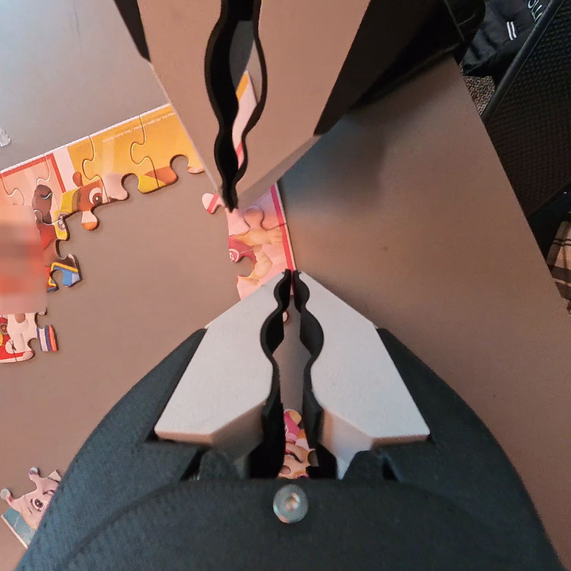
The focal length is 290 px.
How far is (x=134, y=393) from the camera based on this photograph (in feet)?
0.238

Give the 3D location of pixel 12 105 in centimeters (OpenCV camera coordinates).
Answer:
(-16.3, -10.6, 18.5)

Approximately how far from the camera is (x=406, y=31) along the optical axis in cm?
7.5

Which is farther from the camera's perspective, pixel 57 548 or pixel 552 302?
pixel 552 302

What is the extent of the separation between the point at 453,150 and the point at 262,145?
0.094 meters

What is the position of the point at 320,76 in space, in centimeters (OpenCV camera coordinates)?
(1.1, -6.0, 8.8)

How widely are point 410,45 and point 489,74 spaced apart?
1.226 feet

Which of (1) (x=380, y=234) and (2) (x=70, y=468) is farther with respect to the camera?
(1) (x=380, y=234)

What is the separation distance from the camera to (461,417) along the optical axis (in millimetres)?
64

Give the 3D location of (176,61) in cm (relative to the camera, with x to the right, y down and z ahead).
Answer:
(-3.4, -6.9, 9.5)

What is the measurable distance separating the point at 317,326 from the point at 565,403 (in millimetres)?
139

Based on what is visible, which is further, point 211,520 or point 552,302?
point 552,302

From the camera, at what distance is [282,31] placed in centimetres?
8.2

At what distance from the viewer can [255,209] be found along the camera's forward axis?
0.520 ft

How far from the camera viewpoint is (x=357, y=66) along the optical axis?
3.29 inches

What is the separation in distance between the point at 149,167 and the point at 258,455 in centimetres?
17.7

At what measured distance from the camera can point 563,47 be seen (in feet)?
0.658

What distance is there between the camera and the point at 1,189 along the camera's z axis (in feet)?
0.622

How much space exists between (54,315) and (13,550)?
0.184m

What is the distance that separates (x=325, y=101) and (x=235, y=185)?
5.2cm

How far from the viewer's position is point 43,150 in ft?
0.599
